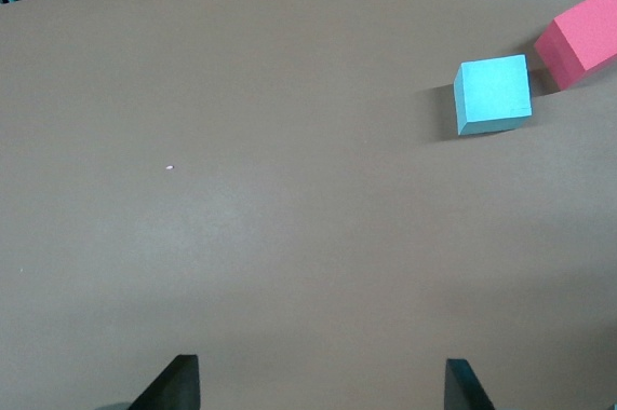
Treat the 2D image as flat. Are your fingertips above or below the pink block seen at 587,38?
Below
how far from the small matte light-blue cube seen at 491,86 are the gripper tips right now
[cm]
33.8 cm
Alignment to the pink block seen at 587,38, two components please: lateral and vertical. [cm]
23.4 cm to the right; 21.4 cm up
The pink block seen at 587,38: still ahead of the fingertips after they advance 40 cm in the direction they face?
No
